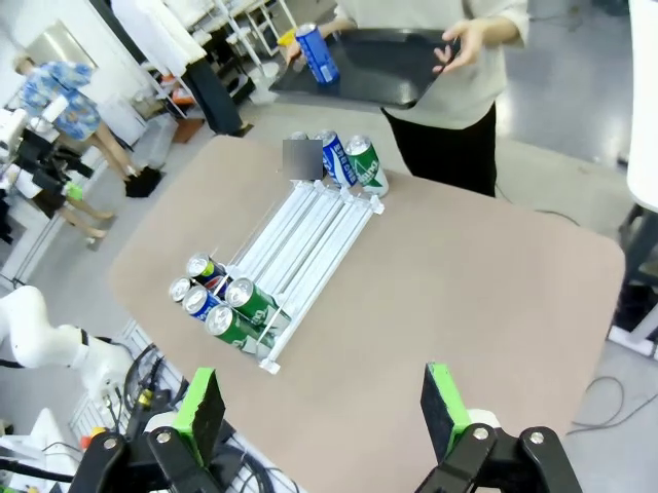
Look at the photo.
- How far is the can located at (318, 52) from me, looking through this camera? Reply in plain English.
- The depth of the can located at (318, 52) is 0.710 m.
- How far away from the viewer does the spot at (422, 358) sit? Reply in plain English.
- Measured from the camera, the spot at (422, 358) is 0.551 m away.
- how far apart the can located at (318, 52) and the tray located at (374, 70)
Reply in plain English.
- The can located at (318, 52) and the tray located at (374, 70) are 0.125 m apart.
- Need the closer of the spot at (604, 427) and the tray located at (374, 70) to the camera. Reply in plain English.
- Comparing the spot at (604, 427) and the tray located at (374, 70), the smaller distance from the camera belongs to the tray located at (374, 70).
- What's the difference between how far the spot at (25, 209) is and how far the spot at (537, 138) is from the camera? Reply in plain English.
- The distance from the camera to the spot at (25, 209) minus the distance to the spot at (537, 138) comes out to 1.499 m.
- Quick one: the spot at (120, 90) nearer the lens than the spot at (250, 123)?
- nope
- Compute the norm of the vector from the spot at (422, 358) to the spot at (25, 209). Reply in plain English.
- The estimated distance from the spot at (25, 209) to the spot at (422, 358) is 4.555 m.
